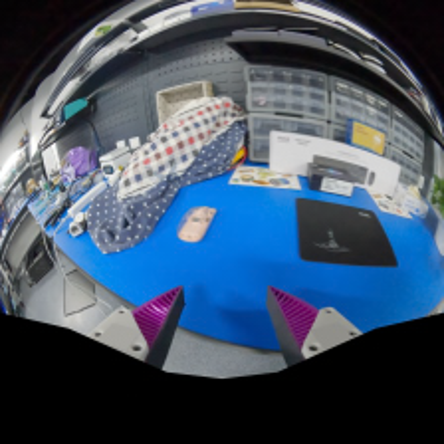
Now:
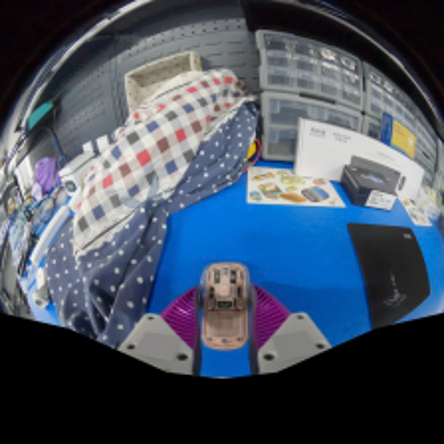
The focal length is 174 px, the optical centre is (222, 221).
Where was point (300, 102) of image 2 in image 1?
[275, 118]
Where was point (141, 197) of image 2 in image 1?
[165, 172]
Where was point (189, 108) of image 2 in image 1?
[197, 124]
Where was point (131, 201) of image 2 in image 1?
[159, 174]
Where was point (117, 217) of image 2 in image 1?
[149, 182]
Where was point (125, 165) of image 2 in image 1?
[158, 153]
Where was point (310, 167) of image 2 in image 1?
[279, 165]
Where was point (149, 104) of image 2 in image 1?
[174, 119]
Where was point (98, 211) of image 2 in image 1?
[138, 176]
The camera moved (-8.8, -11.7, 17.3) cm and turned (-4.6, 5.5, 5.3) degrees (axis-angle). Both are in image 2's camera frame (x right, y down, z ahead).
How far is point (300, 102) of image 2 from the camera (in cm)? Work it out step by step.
Same point in image 1: (275, 118)
Lens distortion: too large to triangulate
Depth by eye ≈ 30.8 cm
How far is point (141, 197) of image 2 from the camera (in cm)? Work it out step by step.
Same point in image 1: (165, 172)
Lens distortion: too large to triangulate
Depth by eye ≈ 25.7 cm
